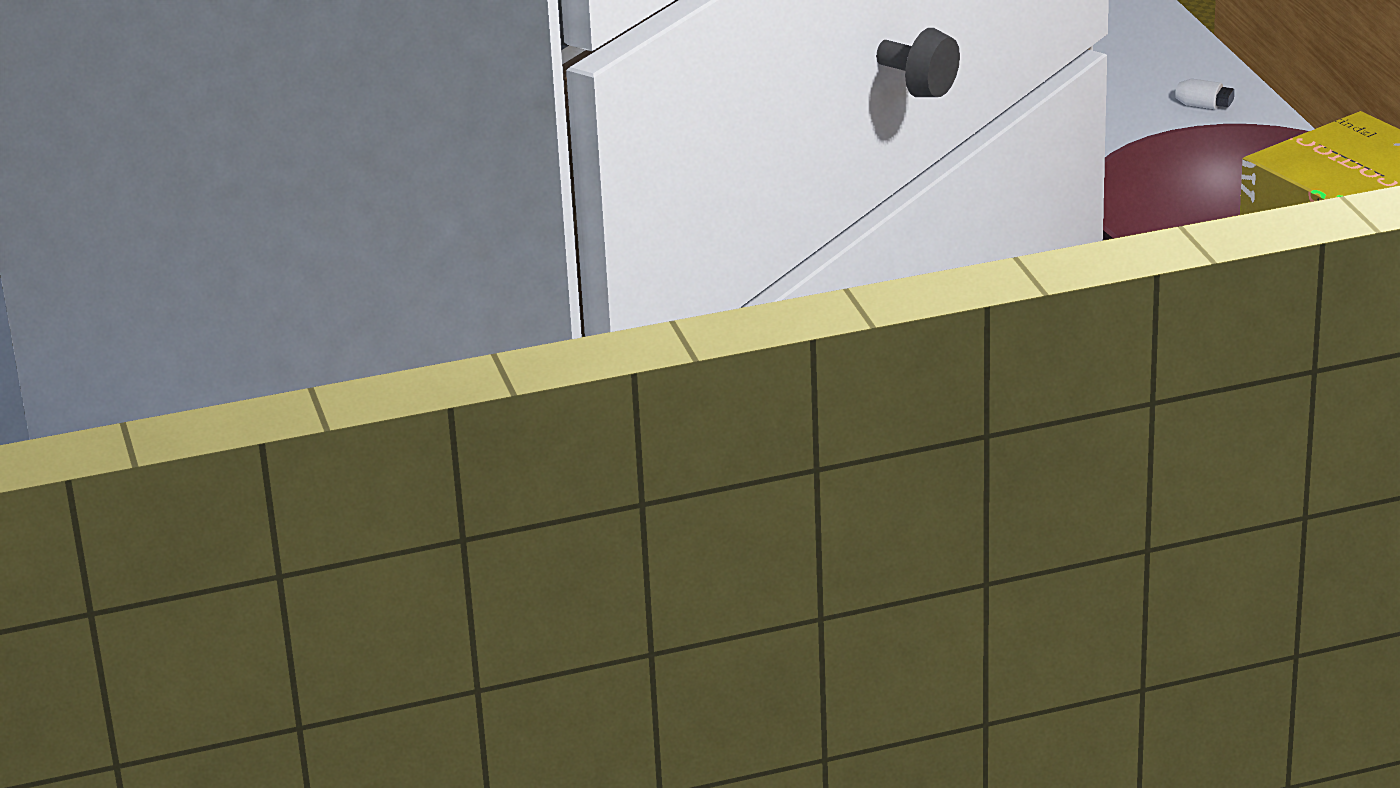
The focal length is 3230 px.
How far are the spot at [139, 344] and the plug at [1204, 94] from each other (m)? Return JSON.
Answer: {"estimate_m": 0.63}
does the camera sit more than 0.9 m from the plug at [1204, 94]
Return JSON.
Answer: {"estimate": true}
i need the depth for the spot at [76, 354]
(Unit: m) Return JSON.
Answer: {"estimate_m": 1.34}
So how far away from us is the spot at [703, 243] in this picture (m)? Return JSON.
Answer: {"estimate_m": 1.20}
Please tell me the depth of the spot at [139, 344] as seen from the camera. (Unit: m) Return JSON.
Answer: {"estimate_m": 1.32}
